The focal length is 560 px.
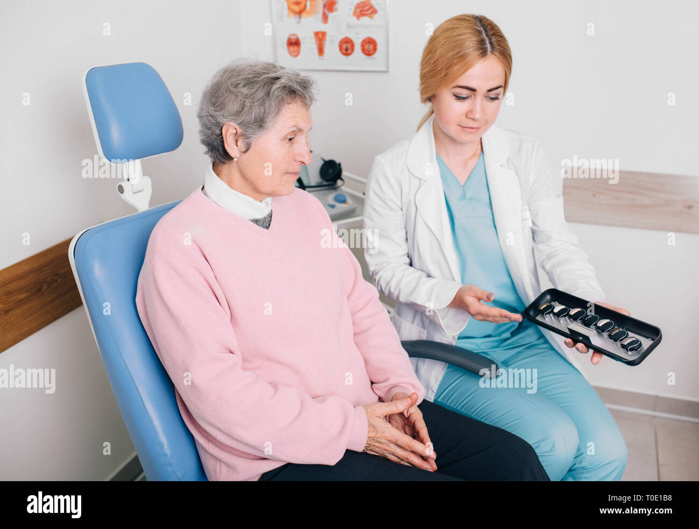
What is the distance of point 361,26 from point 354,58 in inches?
4.9

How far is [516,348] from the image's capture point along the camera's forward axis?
61.1 inches

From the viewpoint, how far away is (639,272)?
2.14 m

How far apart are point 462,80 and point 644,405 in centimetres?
166

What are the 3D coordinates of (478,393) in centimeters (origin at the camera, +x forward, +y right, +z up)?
(141, 33, -33)

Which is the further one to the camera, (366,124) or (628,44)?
(366,124)

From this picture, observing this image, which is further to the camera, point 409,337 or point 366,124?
point 366,124

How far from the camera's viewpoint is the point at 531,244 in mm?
1651

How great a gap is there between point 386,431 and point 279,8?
6.08 ft

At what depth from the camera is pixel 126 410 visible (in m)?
1.07

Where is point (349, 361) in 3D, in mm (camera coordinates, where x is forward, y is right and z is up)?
(1274, 1, -221)

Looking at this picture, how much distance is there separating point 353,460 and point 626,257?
153 cm

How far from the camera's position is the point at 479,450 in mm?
1207

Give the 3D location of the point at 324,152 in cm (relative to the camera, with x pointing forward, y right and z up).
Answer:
(249, -11, 50)

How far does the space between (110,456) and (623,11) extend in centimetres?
225

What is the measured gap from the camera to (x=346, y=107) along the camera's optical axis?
2.39 m

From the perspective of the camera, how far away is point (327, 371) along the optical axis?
3.92ft

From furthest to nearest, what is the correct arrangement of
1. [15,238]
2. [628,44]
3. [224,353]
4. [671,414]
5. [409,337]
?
1. [671,414]
2. [628,44]
3. [409,337]
4. [15,238]
5. [224,353]

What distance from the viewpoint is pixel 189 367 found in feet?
3.35

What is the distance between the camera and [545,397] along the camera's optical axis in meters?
1.40

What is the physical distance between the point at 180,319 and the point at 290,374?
0.87ft

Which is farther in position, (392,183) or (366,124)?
(366,124)

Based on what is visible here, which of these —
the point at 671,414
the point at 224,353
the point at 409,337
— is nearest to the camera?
the point at 224,353
